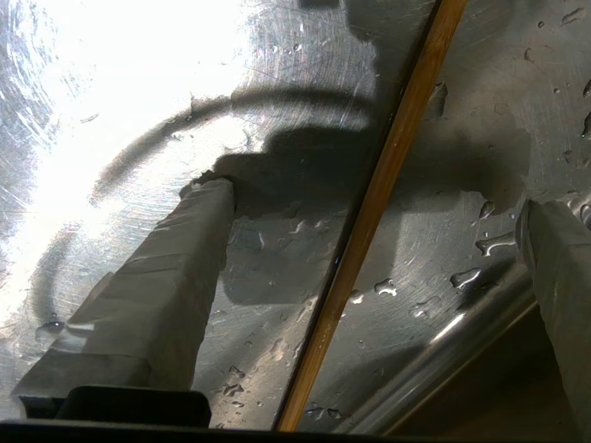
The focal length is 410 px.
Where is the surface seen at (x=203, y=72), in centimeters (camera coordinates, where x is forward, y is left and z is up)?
(11.4, 2.4, 4.0)

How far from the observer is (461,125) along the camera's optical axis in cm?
12.3

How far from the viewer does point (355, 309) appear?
15.0 centimetres

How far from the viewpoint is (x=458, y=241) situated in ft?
0.459

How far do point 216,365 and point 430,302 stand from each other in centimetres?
8.4

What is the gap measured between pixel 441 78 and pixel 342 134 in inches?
1.30

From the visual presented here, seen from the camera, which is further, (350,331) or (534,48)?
(350,331)

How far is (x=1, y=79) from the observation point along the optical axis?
0.370 ft

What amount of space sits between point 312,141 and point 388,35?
0.036 m

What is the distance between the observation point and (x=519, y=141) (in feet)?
0.412

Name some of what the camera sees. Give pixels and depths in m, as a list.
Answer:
- thin brown chopstick (374, 206): 0.133 m

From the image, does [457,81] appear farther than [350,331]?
No

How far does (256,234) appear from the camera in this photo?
136 mm

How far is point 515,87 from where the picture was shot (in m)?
0.119

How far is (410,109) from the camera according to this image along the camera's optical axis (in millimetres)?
120

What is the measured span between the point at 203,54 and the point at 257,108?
1.9 centimetres

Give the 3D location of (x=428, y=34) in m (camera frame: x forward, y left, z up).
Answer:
(0.112, -0.037, 0.052)

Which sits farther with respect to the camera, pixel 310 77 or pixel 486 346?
pixel 486 346
